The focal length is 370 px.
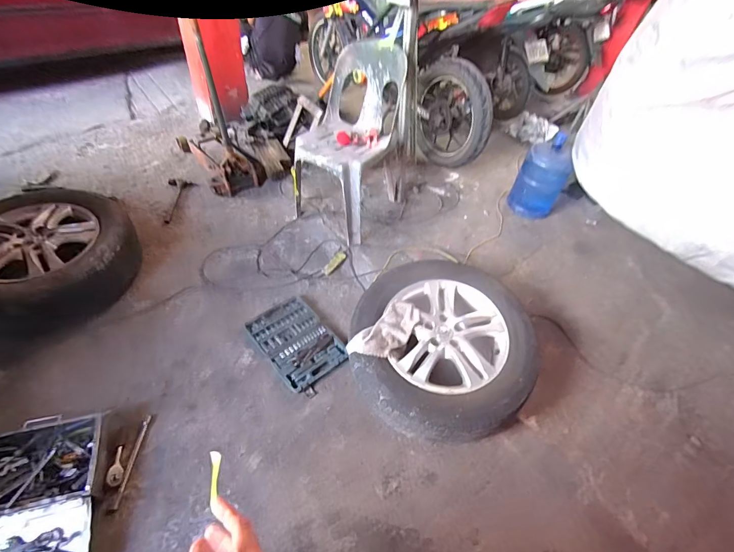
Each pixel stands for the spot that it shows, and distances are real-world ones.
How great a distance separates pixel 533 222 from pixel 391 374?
152.9 centimetres

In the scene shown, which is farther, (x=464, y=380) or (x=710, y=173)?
(x=710, y=173)

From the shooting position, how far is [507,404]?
48.48 inches

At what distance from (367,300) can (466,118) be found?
4.680 ft

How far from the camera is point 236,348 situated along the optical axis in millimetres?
1518

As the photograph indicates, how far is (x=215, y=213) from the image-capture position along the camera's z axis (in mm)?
2069

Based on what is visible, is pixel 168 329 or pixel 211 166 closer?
pixel 168 329

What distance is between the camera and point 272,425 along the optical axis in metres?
1.350

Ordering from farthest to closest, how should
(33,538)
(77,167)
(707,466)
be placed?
1. (77,167)
2. (707,466)
3. (33,538)

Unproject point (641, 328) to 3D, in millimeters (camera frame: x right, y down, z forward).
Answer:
(1296, 245, 1757)

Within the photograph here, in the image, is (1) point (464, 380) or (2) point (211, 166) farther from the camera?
(2) point (211, 166)

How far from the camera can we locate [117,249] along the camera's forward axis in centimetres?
154.7

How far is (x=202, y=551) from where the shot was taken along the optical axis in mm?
356

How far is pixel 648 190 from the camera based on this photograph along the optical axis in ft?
5.405

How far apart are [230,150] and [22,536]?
69.69 inches

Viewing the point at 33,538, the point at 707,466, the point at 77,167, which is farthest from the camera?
the point at 77,167

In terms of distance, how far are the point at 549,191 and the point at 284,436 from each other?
6.135 ft

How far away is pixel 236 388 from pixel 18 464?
25.23 inches

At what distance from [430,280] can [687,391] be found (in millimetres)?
1171

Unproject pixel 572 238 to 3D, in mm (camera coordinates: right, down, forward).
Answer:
(1158, -213, 2097)

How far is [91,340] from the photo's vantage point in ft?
4.723

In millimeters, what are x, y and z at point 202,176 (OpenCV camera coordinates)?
(-980, -593, 2226)

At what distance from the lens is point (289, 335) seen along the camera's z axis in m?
1.572
